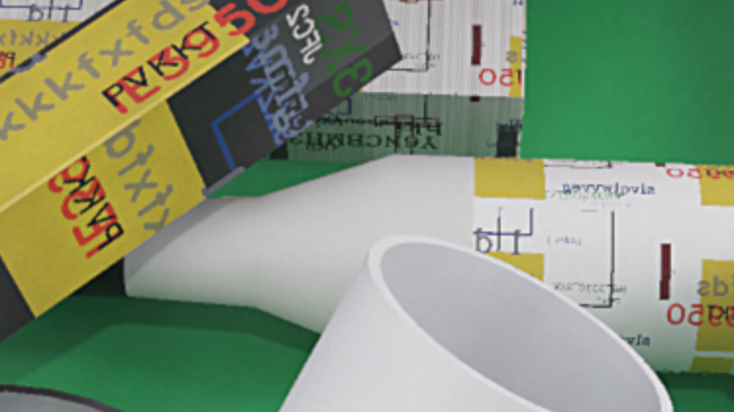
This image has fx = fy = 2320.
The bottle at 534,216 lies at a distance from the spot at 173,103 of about 4.2 inches.
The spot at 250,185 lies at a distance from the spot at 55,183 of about 5.9 inches.
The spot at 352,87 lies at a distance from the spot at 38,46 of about 5.2 inches.
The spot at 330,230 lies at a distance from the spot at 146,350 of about 3.0 inches.
